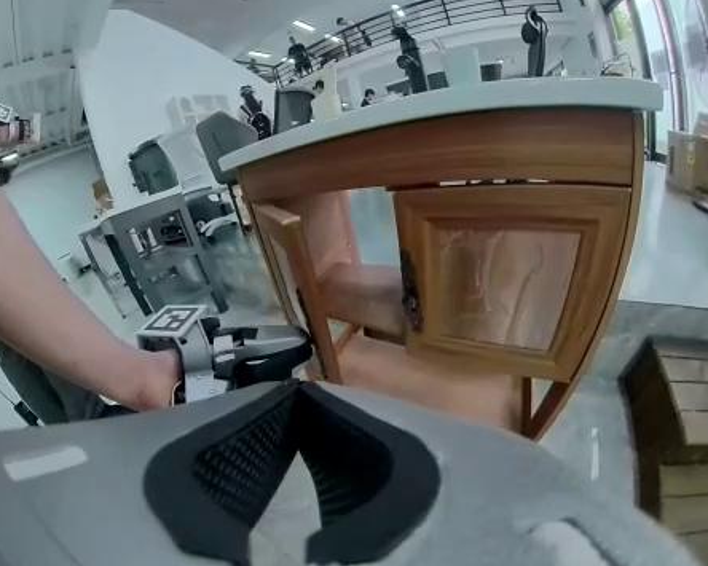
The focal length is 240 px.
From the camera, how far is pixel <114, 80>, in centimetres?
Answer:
142.9 centimetres
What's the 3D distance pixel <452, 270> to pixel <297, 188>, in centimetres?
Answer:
25.4 centimetres
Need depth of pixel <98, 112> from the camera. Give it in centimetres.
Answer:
127.1 centimetres
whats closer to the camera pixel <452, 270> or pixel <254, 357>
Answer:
Pixel <254, 357>
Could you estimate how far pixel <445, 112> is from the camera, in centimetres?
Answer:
20.7 centimetres
